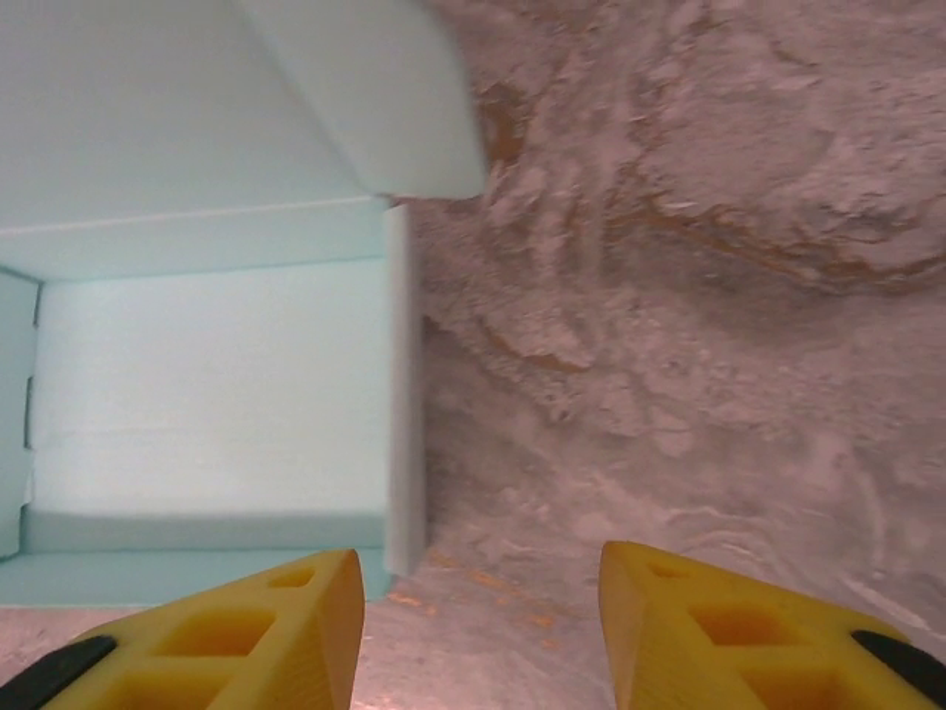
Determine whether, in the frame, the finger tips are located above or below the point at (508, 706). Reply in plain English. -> In the frame, the finger tips are above the point at (508, 706).
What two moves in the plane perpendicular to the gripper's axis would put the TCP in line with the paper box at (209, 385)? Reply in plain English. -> The gripper should go 0.094 metres to the left and 0.023 metres down.
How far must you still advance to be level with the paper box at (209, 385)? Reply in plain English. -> 0.109 metres along the approach axis.
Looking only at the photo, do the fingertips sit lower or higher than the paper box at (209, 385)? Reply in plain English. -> The fingertips are lower in the photo.
